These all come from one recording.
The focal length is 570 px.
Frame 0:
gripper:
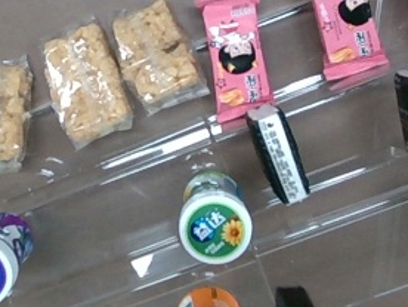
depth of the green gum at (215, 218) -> 44.4 centimetres
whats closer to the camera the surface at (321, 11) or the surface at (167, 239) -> the surface at (321, 11)
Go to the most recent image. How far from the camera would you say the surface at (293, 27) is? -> 58.2 centimetres
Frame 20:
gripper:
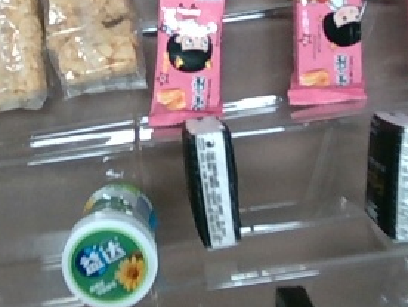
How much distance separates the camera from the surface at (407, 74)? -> 49.8 centimetres
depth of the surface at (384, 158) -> 38.7 centimetres
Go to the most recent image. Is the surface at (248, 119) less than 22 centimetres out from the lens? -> no
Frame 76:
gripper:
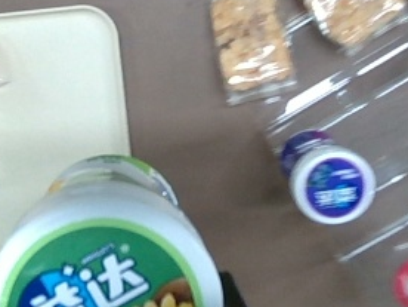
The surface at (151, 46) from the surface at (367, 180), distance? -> 25.2 centimetres
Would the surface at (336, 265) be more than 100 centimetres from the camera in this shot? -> no
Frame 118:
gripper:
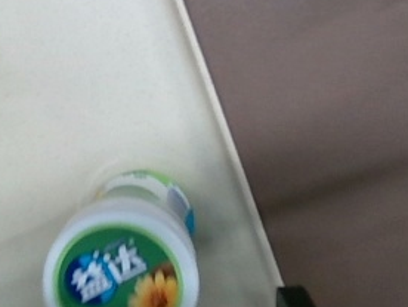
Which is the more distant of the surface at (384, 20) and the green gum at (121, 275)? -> the surface at (384, 20)
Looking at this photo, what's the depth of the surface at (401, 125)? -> 27.5 centimetres
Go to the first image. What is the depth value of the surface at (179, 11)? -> 57.3 centimetres
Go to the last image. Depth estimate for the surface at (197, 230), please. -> 28.2 centimetres
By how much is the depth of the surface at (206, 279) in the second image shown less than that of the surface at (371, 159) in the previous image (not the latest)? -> 7.9 centimetres
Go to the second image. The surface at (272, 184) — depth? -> 50.7 centimetres
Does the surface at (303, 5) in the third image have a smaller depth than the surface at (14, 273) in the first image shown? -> no
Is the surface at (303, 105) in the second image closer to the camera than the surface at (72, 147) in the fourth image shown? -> no
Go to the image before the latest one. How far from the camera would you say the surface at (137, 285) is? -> 12.8 centimetres
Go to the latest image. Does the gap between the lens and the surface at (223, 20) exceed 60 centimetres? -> no
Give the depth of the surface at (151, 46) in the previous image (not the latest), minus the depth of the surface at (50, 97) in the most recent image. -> 29.1 centimetres
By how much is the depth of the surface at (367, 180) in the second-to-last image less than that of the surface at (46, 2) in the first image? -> 14.2 centimetres
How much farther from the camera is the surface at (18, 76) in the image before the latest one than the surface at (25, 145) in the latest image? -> 28.9 centimetres
